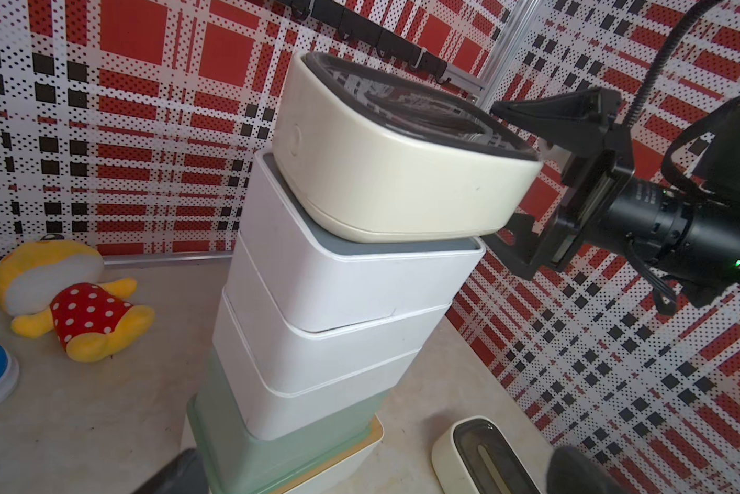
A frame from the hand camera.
Question: Distance from the end of the fingers to the top box at x=401, y=165, please.
1. 0.719 m
2. 0.135 m
3. 0.236 m
4. 0.412 m
Answer: 2. 0.135 m

Question: How distant is the white btm box at x=335, y=283 from the gripper fingertips?
1. 0.128 m
2. 0.408 m
3. 0.229 m
Answer: 1. 0.128 m

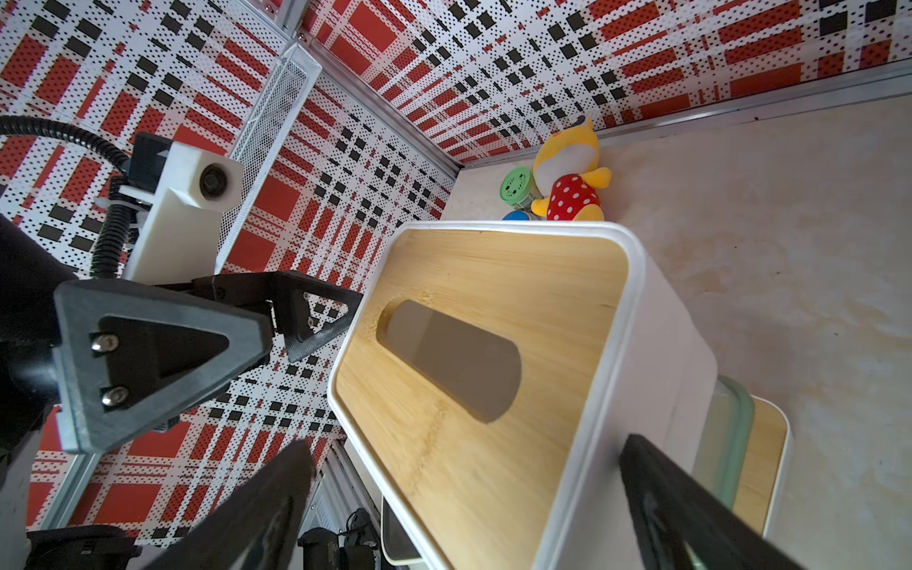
Question: Distance from the end of the fingers to the bamboo-lidded box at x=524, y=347, please.
1. 0.043 m
2. 0.068 m
3. 0.106 m
Answer: 1. 0.043 m

